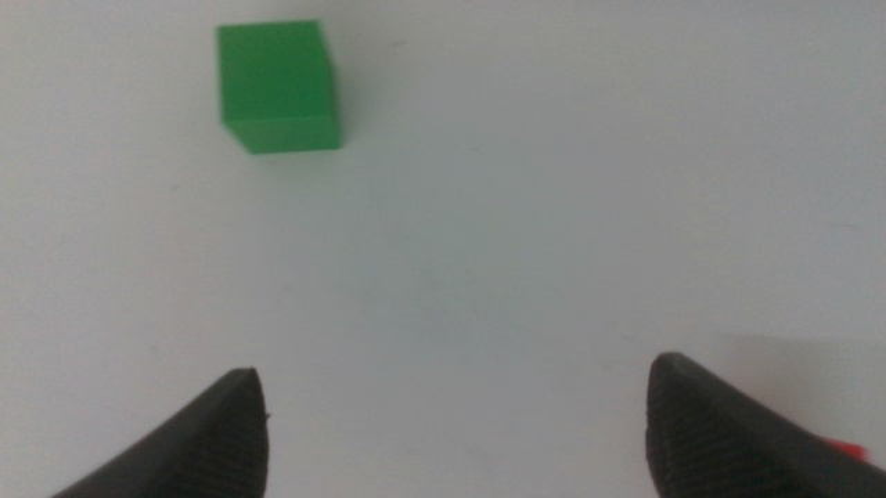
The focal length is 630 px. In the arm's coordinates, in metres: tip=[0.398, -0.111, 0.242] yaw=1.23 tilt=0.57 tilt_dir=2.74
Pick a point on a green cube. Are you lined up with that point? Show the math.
Green cube: pixel (278, 86)
Going straight down, the gripper lands at: (443, 383)
Gap right in the image ≈ -0.076 m
Gap up in the image ≈ 0.147 m
Image right, in the arm's axes = (cos(yaw), sin(yaw)) = (cos(1.23), sin(1.23)) = (0.334, 0.942)
Image up, in the arm's axes = (-sin(yaw), cos(yaw)) = (-0.942, 0.334)
Move = gap right × image right + gap up × image up = -0.076 × (0.334, 0.942) + 0.147 × (-0.942, 0.334) = (-0.164, -0.022) m
Target = tip + move = (0.398, -0.111) + (-0.164, -0.022) = (0.234, -0.133) m
Length of the move = √((-0.164)² + (-0.022)²) = 0.165 m
Lined up (within 0.02 m)? 0.165 ≥ 0.02, so no
